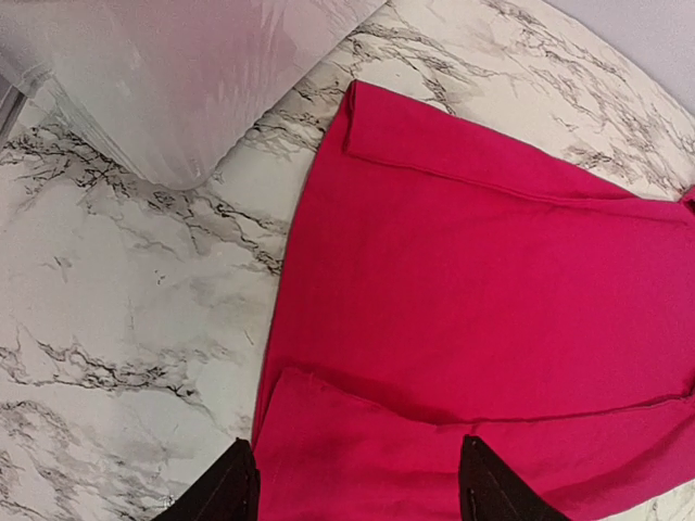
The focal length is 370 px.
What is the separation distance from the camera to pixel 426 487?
0.619ft

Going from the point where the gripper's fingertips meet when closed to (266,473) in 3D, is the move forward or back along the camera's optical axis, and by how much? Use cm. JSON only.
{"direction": "forward", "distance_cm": 8.0}

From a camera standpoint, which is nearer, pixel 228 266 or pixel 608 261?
pixel 228 266

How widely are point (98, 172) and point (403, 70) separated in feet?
0.729

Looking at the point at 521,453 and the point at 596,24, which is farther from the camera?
the point at 596,24

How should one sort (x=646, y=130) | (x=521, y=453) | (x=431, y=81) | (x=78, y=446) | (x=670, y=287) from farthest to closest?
(x=646, y=130) → (x=670, y=287) → (x=431, y=81) → (x=521, y=453) → (x=78, y=446)

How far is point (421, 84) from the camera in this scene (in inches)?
9.75

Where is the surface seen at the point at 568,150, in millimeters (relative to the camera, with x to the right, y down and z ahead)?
(190, -104, 276)

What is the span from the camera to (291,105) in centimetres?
21.8

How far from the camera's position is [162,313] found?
6.96 inches

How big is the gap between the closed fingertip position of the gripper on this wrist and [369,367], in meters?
0.104

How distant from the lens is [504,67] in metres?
0.278

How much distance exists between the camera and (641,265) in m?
0.272

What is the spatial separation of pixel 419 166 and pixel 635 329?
24.1 centimetres

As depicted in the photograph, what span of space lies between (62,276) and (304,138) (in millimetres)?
169

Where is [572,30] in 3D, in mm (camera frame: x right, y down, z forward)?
(272, -296, 335)

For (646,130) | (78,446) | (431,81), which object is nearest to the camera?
(78,446)

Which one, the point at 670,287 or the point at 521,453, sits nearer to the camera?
the point at 521,453

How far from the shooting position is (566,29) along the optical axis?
0.331 metres

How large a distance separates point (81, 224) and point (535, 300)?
29.5cm

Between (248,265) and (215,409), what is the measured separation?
0.262ft

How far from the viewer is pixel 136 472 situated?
0.155m

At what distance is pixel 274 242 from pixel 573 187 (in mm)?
239

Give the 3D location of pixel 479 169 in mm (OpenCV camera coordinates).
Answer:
(86, -67, 236)

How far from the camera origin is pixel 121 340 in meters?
0.168

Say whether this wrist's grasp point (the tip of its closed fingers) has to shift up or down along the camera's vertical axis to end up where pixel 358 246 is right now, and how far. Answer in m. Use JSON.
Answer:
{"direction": "up", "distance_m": 0.065}

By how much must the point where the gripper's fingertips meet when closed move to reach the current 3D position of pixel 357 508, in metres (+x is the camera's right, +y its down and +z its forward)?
(0.001, 0.084, 0.085)
